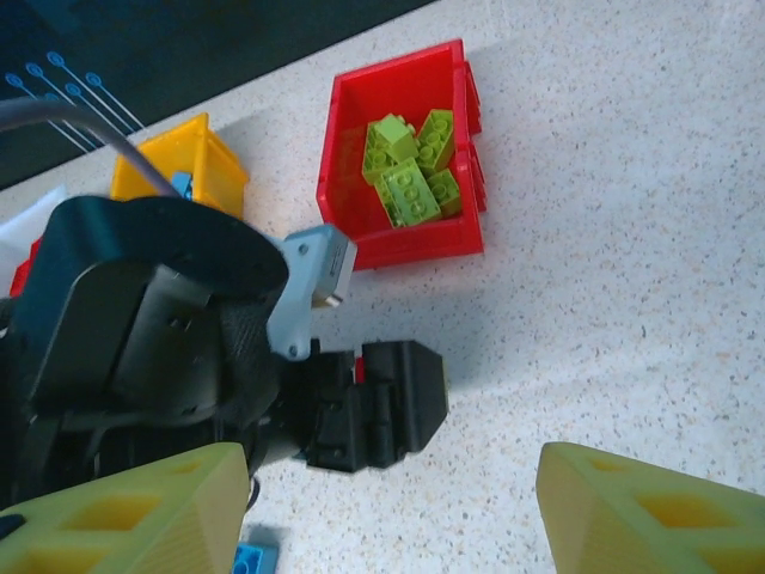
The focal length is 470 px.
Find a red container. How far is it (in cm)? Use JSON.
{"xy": [418, 83], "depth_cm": 41.8}
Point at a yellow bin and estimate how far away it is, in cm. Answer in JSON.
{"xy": [169, 150], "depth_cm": 50.4}
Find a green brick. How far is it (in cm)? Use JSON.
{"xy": [436, 134], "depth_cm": 42.0}
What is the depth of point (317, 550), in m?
0.326
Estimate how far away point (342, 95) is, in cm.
41.6
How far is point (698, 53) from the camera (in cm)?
38.9
